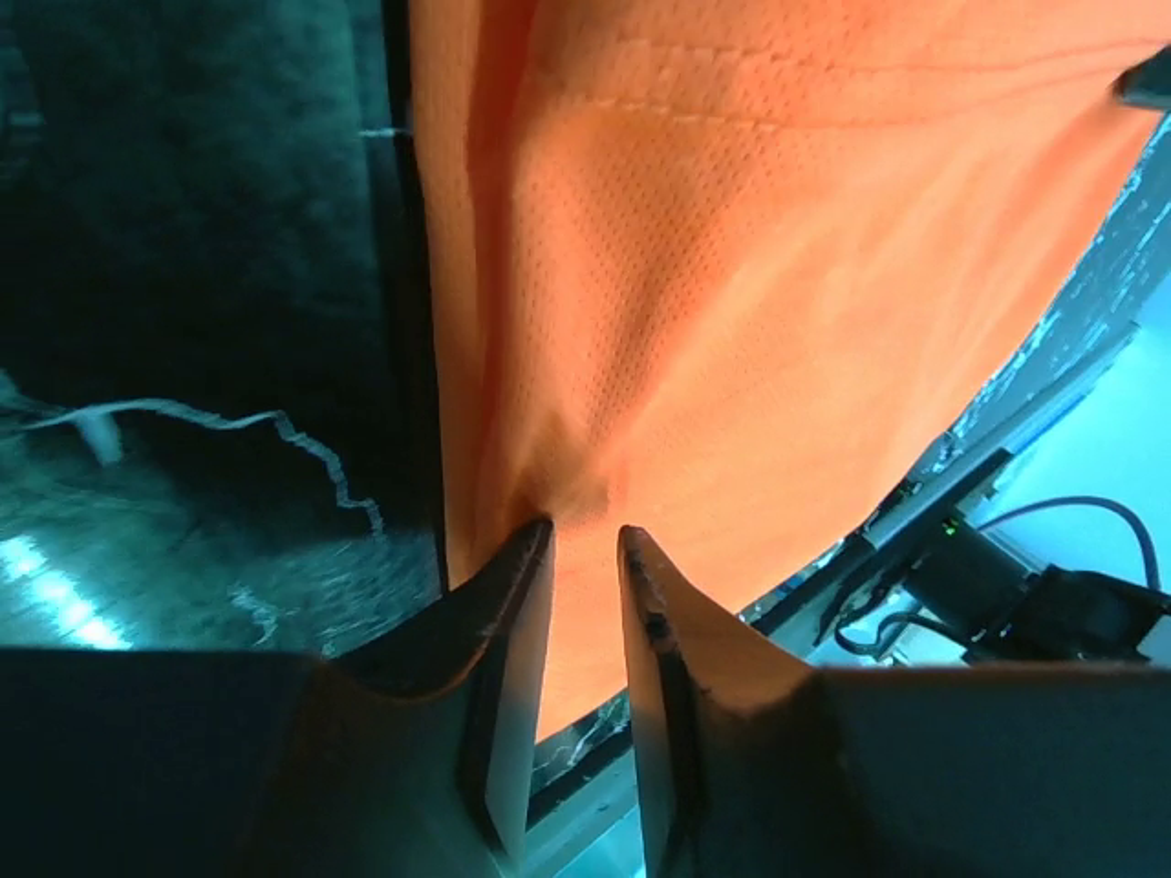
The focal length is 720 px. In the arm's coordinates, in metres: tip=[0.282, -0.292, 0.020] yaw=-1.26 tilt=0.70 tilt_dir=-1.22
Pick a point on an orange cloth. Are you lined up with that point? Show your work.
Orange cloth: at (745, 236)
Going straight down, the gripper lands at: (577, 536)
Gap right in the image ≈ 0.034 m
Gap up in the image ≈ 0.058 m
Image right, in the arm's axes = (cos(yaw), sin(yaw)) = (cos(-1.26), sin(-1.26)) = (0.306, -0.952)
Image up, in the arm's axes = (-sin(yaw), cos(yaw)) = (0.952, 0.306)
Move = gap right · image right + gap up · image up = 0.034 · (0.306, -0.952) + 0.058 · (0.952, 0.306) = (0.066, -0.015) m
Goal = tip + move = (0.282, -0.292) + (0.066, -0.015) = (0.348, -0.307) m
Length of the move = √(0.066² + (-0.015)²) = 0.068 m
Lined up (within 0.02 m)? 0.068 ≥ 0.02, so no
